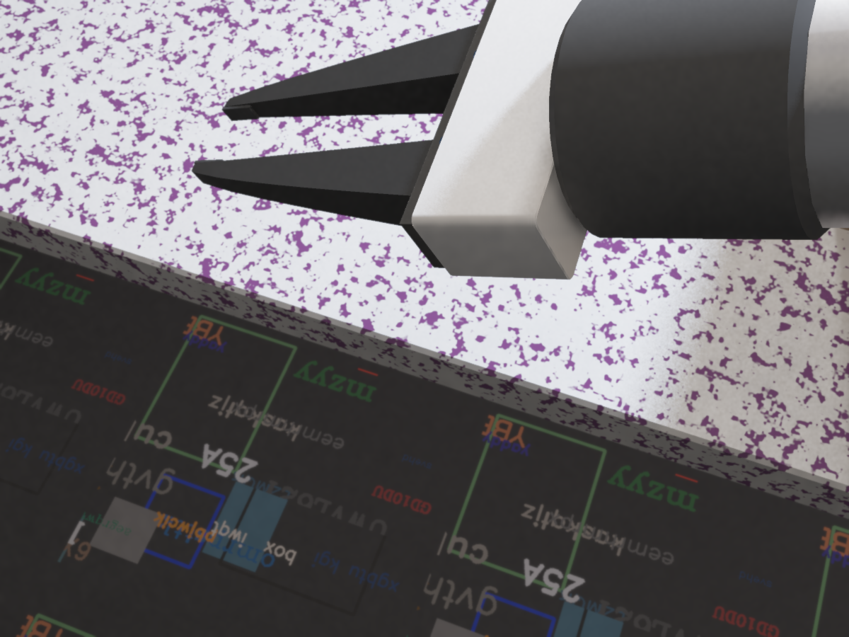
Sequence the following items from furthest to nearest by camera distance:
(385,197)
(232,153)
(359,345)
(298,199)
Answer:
1. (232,153)
2. (359,345)
3. (298,199)
4. (385,197)

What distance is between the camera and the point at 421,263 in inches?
18.18

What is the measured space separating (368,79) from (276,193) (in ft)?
0.161

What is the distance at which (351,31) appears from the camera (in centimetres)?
53.2

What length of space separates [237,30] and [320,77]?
0.203 metres

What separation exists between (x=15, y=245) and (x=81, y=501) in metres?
0.345

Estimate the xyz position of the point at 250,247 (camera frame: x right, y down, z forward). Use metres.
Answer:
(-0.081, -0.033, 0.468)

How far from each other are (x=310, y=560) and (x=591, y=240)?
65.0 cm

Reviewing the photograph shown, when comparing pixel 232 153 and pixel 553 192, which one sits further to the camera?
pixel 232 153

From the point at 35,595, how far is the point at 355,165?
33.43 inches

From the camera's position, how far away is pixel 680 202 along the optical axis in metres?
0.255

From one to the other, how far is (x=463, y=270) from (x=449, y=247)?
1.2cm

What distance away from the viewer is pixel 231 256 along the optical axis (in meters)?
0.466

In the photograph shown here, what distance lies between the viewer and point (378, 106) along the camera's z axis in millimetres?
344

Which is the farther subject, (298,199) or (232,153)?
(232,153)

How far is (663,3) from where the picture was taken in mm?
253

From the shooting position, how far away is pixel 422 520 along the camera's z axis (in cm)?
103.7

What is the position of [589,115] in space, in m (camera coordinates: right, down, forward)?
(0.042, -0.052, 0.255)

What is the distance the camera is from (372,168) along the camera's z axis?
31.1 centimetres

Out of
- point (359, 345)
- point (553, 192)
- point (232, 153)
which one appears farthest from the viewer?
point (232, 153)

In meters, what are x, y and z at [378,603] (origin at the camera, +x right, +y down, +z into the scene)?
(-0.045, 0.282, 0.998)

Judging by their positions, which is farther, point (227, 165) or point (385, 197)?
point (227, 165)

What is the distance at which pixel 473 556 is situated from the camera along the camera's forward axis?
101.8 cm
